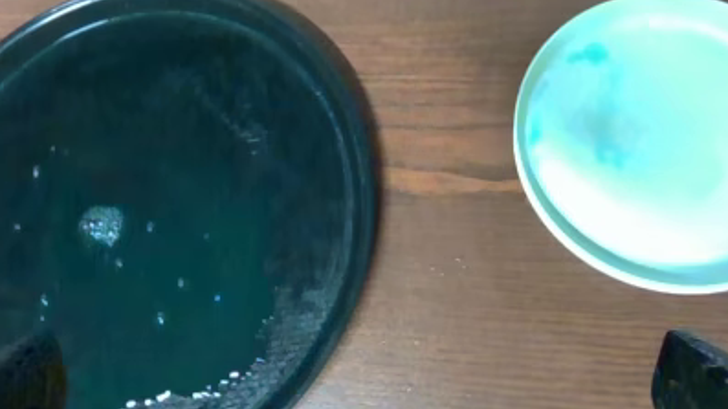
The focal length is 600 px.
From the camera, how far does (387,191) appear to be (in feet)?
1.315

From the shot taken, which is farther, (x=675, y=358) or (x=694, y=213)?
(x=694, y=213)

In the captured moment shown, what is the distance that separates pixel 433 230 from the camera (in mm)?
390

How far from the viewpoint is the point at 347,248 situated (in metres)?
0.386

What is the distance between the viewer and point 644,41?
0.388 m

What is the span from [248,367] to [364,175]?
14.2cm

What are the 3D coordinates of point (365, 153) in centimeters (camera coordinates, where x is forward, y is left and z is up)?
(40.0, -0.1, 3.5)

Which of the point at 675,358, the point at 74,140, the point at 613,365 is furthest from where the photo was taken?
the point at 74,140

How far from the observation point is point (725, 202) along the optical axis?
0.362 metres

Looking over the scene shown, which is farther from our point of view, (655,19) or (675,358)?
(655,19)

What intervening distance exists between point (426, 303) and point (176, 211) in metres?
0.182

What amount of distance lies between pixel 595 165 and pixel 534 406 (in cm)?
15.1

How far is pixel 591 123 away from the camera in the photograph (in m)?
0.384

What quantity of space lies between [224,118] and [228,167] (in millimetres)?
38

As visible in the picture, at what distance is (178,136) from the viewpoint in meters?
0.427

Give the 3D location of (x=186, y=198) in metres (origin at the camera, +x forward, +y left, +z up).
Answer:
(0.414, 0.125, 0.004)

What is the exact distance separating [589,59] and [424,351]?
21.7cm

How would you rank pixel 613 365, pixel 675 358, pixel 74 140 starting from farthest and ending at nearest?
1. pixel 74 140
2. pixel 613 365
3. pixel 675 358

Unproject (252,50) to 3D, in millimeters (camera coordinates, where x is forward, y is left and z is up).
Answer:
(434, 83, 115)

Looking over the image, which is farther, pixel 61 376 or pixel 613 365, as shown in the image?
pixel 613 365

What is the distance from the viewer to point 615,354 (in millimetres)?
357

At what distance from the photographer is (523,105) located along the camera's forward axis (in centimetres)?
37.7

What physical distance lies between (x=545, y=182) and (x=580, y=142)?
36mm
